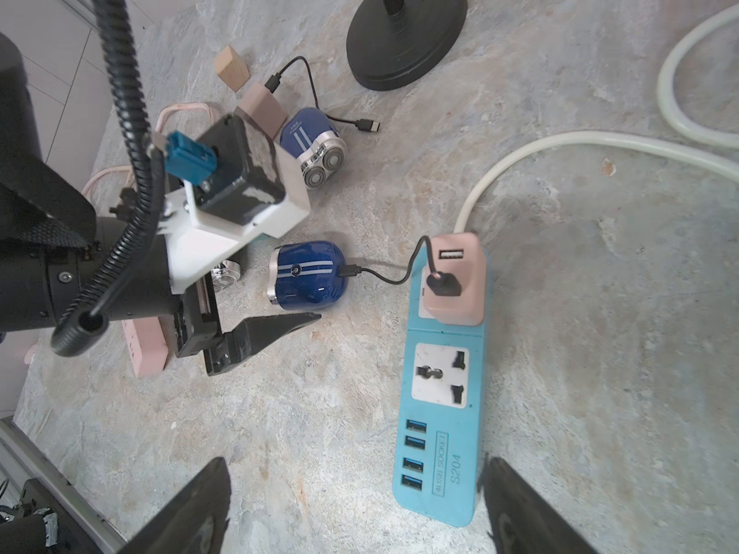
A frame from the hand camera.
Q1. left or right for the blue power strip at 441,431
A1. right

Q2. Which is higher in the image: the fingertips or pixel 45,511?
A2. the fingertips

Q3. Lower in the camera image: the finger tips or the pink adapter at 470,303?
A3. the finger tips

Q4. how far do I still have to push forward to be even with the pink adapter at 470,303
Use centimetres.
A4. approximately 7.6 centimetres

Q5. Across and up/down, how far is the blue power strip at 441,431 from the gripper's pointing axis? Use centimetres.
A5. 5.2 centimetres to the right / 6.9 centimetres down

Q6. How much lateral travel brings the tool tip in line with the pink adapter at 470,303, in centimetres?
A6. 5.7 centimetres to the right

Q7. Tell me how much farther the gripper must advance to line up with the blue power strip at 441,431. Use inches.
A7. approximately 2.9 inches

